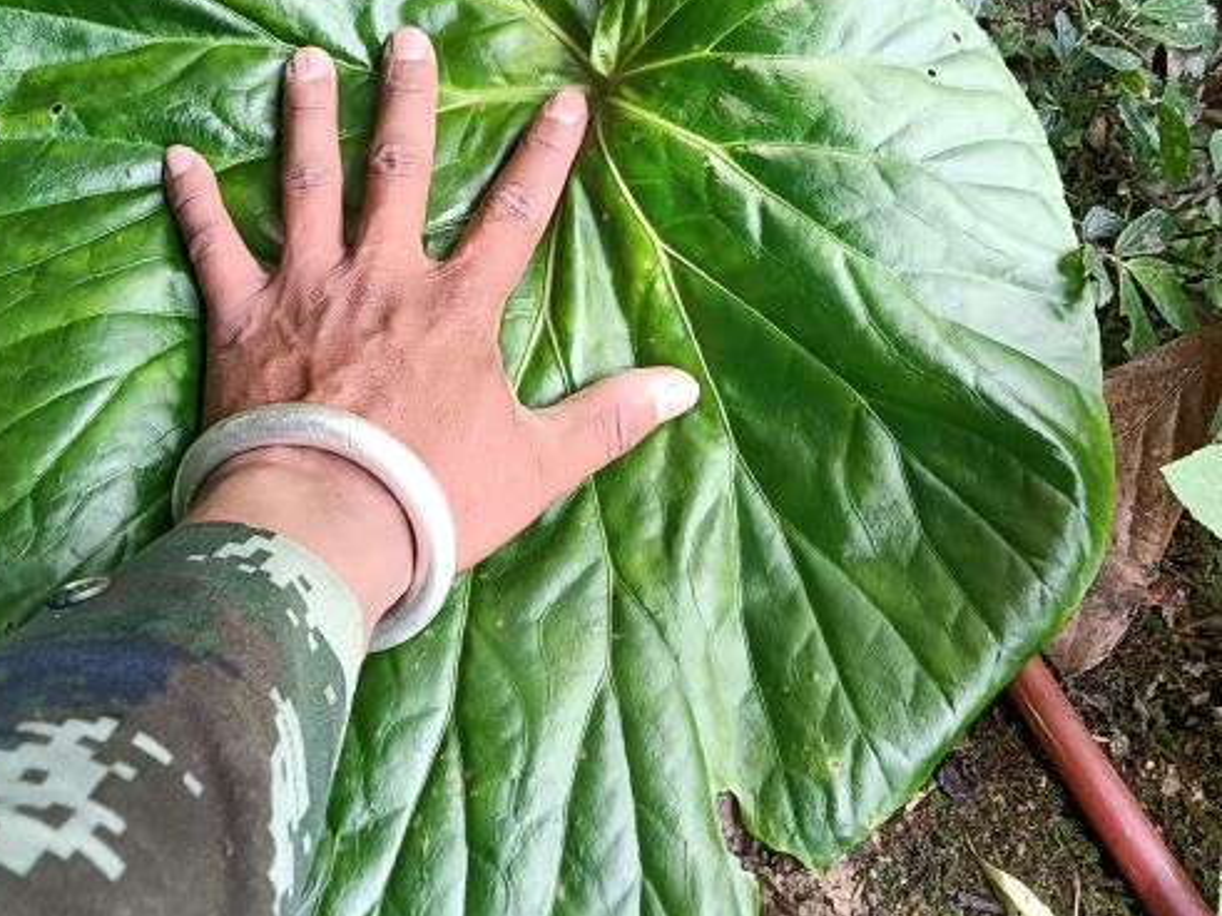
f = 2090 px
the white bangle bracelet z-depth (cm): 53.8
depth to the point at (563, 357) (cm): 62.3
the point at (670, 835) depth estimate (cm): 59.0
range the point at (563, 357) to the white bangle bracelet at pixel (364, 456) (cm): 10.3
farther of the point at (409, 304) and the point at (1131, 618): point at (1131, 618)
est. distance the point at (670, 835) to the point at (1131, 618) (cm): 24.7
